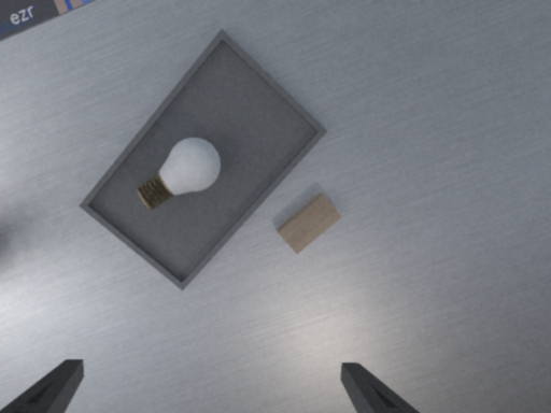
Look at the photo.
Compared with the jaws, the tray at [245, 145] is off to the right.
Compared with the jaws, the block at [309, 223] is off to the right.
Compared with the jaws, the bulb at [182, 172] is off to the left.
Compared with the jaws, point [379, 265] is off to the right.
